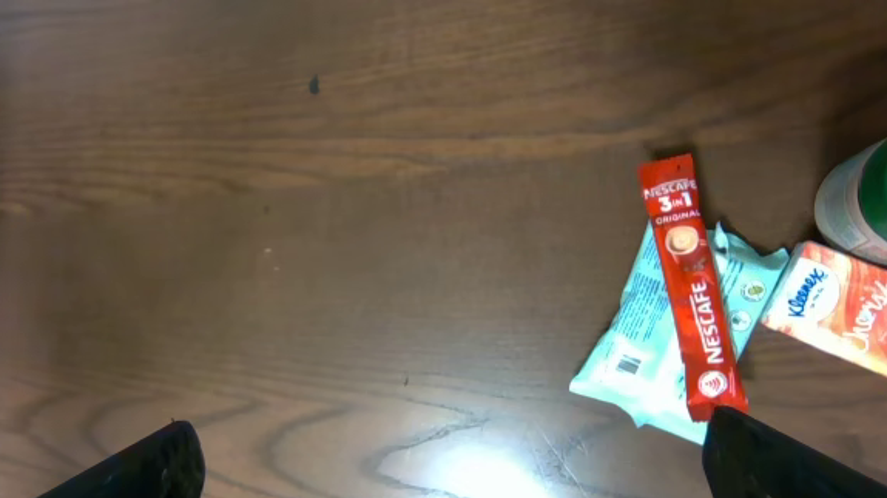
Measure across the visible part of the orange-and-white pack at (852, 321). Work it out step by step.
Real span: about 5.3 cm
Opposite edges: (839, 356), (876, 265)
Span in pixels = sqrt((876 - 839)^2 + (356 - 265)^2) = 98 px
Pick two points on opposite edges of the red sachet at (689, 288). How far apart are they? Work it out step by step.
Real span: about 2.7 cm
Opposite edges: (669, 293), (718, 282)
Span in pixels = sqrt((718 - 669)^2 + (293 - 282)^2) = 50 px
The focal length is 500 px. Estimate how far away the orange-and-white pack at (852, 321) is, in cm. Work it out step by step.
Distance from the camera = focal length * real span / span in pixels = 500 * 5.3 / 98 = 27.0 cm
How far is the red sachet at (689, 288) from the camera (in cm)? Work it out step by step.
Distance from the camera = focal length * real span / span in pixels = 500 * 2.7 / 50 = 27.0 cm
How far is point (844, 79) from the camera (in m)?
0.297
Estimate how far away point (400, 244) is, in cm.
38.3
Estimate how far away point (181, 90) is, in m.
0.458
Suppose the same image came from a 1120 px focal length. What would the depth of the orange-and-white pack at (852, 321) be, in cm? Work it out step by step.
Distance from the camera = focal length * real span / span in pixels = 1120 * 5.3 / 98 = 60.6 cm
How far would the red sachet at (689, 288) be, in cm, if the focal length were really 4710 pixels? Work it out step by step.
Distance from the camera = focal length * real span / span in pixels = 4710 * 2.7 / 50 = 254.3 cm
